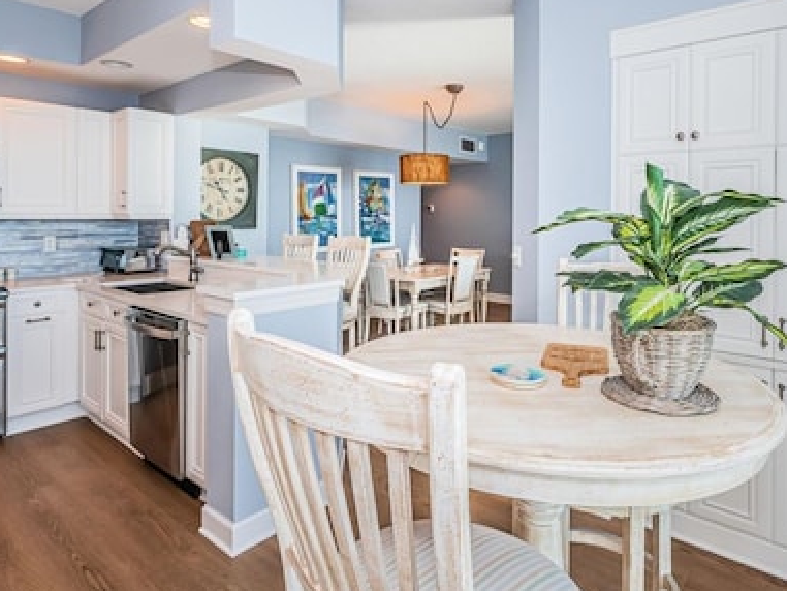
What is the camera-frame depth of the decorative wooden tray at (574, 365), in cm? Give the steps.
Edge pixels: (539, 363), (610, 368)
Actual span across the view ≈ 17.3 cm
Span in pixels = √((610 - 539)² + (368 - 363)²) = 71 px
Focal length ≈ 550 px
Depth = focal length × actual span / span in pixels = 550 × 17.3 / 71 = 134.0 cm
